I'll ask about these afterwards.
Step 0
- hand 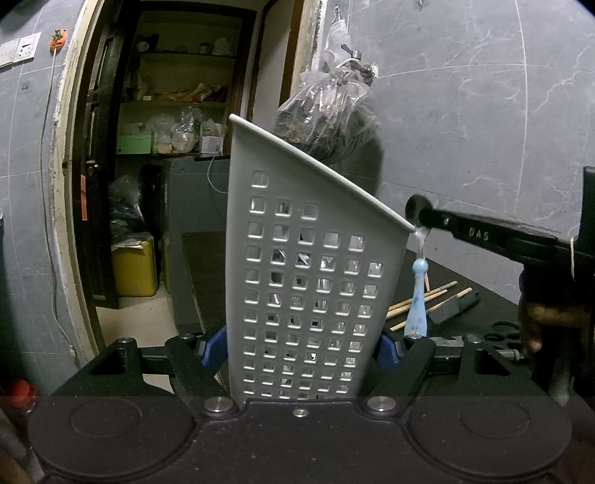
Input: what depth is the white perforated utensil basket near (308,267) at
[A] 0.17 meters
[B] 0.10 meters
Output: [B] 0.10 meters
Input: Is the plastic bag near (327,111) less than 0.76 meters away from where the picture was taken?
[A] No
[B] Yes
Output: [B] Yes
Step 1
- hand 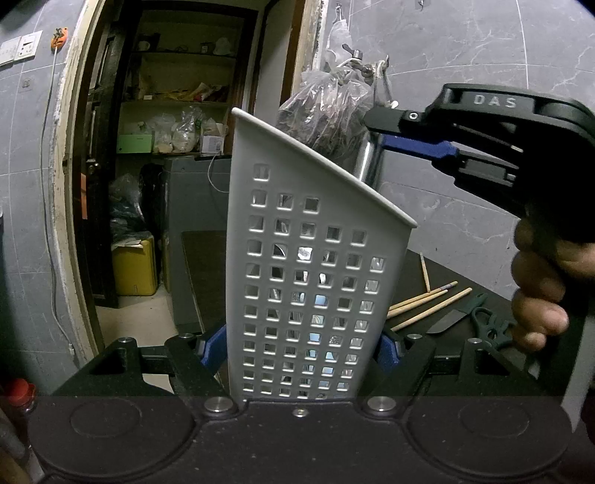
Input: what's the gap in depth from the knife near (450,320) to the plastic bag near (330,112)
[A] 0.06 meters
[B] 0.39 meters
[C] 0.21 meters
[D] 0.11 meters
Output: [C] 0.21 meters
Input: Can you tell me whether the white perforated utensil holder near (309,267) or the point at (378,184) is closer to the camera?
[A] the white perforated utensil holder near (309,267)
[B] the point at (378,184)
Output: [A] the white perforated utensil holder near (309,267)
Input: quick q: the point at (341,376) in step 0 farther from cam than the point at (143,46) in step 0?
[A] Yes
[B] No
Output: [B] No
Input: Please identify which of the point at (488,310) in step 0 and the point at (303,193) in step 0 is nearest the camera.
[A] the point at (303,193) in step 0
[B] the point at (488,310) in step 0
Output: [A] the point at (303,193) in step 0
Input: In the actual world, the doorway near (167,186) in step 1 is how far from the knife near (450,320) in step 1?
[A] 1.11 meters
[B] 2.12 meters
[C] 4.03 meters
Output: [A] 1.11 meters
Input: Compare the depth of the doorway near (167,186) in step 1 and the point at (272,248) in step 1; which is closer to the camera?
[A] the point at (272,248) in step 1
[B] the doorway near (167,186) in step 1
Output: [A] the point at (272,248) in step 1
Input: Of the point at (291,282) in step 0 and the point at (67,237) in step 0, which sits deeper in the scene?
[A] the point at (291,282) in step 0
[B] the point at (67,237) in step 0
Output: [B] the point at (67,237) in step 0
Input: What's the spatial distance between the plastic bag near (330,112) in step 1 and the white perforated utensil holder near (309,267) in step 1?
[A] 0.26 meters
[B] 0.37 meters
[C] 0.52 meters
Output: [C] 0.52 meters
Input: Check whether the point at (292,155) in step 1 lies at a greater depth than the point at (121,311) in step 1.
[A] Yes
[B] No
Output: [B] No
